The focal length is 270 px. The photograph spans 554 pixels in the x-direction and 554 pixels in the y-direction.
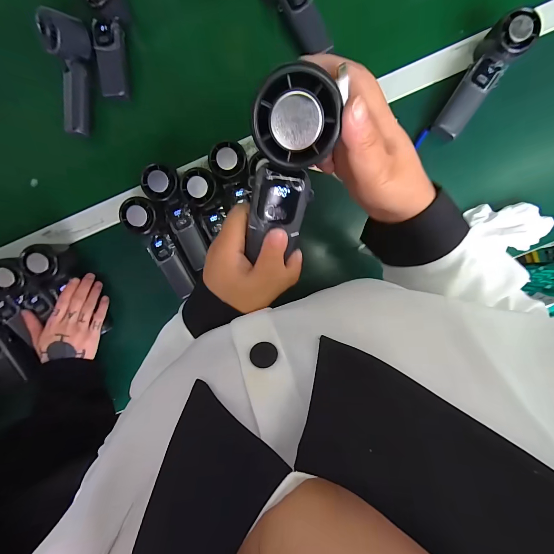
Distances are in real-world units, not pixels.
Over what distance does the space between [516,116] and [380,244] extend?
18.96 inches

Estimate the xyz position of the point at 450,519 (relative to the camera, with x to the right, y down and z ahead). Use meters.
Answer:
(0.068, 0.095, 0.107)

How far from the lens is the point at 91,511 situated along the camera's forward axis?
142mm

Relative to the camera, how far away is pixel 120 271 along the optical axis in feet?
1.581

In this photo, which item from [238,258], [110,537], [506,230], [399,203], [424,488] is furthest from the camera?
[506,230]

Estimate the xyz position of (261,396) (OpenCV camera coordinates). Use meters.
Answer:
(-0.010, 0.073, 0.166)

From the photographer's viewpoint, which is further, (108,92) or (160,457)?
(108,92)

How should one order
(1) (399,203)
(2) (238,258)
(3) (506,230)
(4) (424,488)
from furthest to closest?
(3) (506,230) > (2) (238,258) > (1) (399,203) > (4) (424,488)

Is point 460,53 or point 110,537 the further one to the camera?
point 460,53

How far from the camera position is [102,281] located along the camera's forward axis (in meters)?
0.462

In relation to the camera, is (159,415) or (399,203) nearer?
(159,415)

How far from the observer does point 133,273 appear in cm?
50.1

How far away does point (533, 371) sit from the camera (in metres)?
0.136

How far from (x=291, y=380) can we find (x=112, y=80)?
1.722 ft

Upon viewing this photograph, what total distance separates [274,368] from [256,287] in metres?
0.070

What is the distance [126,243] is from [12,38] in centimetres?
56.1

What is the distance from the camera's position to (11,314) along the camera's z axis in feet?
1.456

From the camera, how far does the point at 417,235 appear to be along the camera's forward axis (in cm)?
23.0

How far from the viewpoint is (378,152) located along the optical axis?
176 mm

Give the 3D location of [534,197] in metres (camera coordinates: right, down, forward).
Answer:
(0.474, -0.147, 0.508)

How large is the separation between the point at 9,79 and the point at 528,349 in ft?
3.305

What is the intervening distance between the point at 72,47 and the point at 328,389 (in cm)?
60.3

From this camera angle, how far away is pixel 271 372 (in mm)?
179
